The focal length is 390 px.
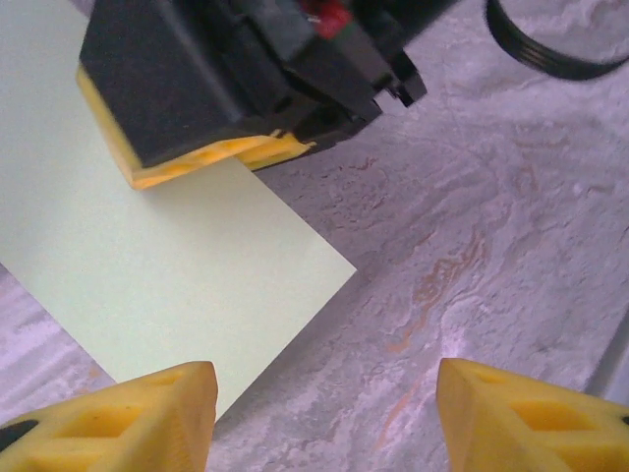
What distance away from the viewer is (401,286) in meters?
0.18

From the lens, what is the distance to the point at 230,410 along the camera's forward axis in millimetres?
155

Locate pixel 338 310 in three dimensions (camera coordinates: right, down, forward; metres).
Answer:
(0.009, 0.033, 0.173)

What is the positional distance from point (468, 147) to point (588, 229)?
7.7cm

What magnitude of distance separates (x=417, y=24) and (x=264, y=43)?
1.63 inches

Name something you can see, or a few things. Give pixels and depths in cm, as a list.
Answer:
- marble table (472, 246): 19.2 cm

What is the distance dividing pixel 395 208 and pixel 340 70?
0.11m

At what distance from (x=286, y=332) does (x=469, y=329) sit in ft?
0.31

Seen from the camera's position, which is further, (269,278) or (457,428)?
(269,278)

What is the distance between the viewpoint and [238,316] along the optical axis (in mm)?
136

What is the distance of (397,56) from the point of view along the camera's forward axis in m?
0.12

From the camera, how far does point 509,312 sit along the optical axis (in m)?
0.18

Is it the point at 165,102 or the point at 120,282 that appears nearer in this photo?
the point at 165,102

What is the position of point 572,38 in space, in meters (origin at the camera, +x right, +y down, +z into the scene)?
(0.161, -0.126, 0.243)

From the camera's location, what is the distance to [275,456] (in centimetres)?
15.3

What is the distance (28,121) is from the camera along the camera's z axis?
164mm

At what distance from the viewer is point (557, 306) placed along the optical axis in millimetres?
189

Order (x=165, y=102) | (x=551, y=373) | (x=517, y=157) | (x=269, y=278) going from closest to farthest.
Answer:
1. (x=165, y=102)
2. (x=269, y=278)
3. (x=551, y=373)
4. (x=517, y=157)
